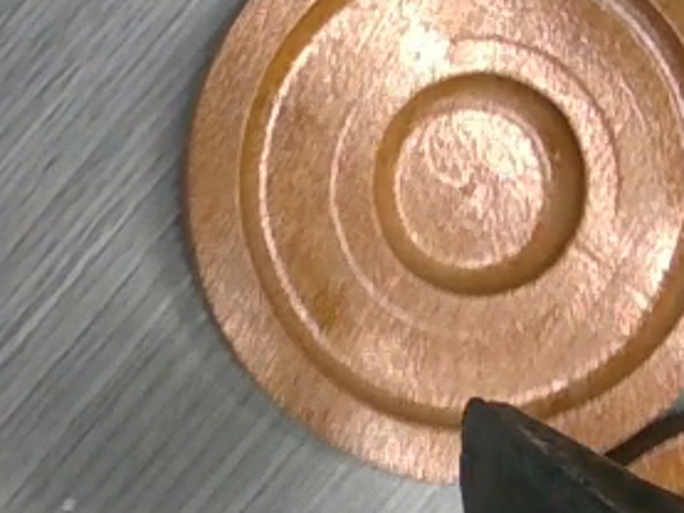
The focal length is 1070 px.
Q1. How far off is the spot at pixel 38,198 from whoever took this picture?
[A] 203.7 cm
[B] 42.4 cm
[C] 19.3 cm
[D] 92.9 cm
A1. [C] 19.3 cm

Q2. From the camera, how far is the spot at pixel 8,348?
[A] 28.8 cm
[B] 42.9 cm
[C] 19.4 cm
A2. [C] 19.4 cm

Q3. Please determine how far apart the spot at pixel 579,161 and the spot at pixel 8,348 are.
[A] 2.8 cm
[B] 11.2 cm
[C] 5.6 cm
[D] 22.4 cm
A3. [B] 11.2 cm

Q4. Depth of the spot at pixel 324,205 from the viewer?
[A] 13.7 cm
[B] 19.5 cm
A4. [B] 19.5 cm

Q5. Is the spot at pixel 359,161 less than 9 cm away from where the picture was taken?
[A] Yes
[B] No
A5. [B] No

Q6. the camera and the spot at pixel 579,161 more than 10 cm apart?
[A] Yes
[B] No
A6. [A] Yes

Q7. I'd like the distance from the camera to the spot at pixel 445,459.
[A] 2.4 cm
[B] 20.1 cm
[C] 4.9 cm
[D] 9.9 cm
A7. [B] 20.1 cm

